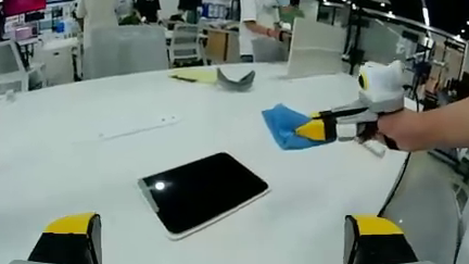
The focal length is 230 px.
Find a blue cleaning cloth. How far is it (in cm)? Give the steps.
Position in the image: (282, 121)
Edge pixels: (277, 104), (304, 147)
Apparent size = √((304 − 277)² + (147 − 104)²) = 51 px
True size ≈ 8.3 cm
Distance = focal length × true size ÷ apparent size = 230 × 8.3 ÷ 51 = 37.4 cm
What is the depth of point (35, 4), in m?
1.831
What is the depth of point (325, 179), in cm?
49.1
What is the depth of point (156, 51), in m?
1.285
